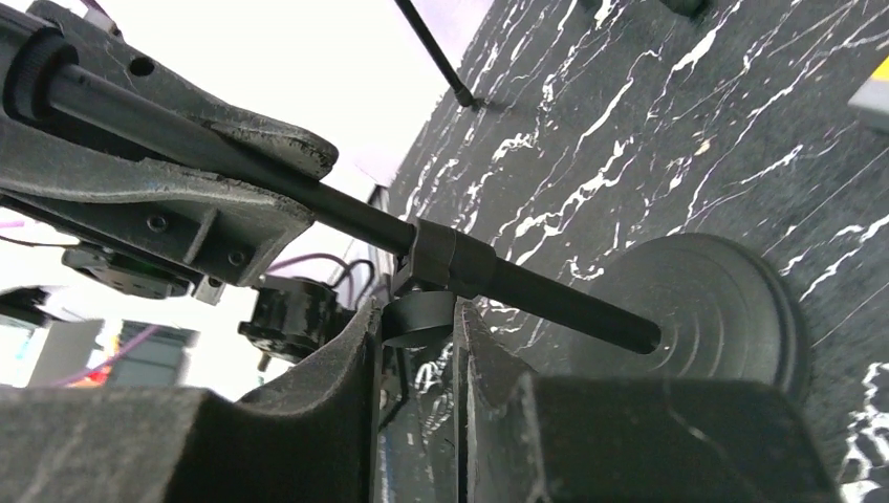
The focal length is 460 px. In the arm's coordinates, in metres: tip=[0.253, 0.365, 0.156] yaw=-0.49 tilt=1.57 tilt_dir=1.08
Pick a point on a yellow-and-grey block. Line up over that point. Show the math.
Yellow-and-grey block: at (868, 102)
Where the gripper would land: (421, 309)
Gap right in the image: about 0.121 m
Gap up in the image: about 0.064 m
Image right, in the arm's axes = (cos(yaw), sin(yaw)) = (cos(-0.49), sin(-0.49)) = (0.882, -0.471)
Image up, in the arm's axes = (-sin(yaw), cos(yaw)) = (0.471, 0.882)
Move = gap right * image right + gap up * image up = 0.121 * (0.882, -0.471) + 0.064 * (0.471, 0.882) = (0.137, -0.001) m
Target = tip + move = (0.253, 0.365) + (0.137, -0.001) = (0.390, 0.364) m
Distance to move = sqrt(0.137^2 + (-0.001)^2) = 0.137 m
Already lined up (within 0.02 m)? 0.137 >= 0.02, so no
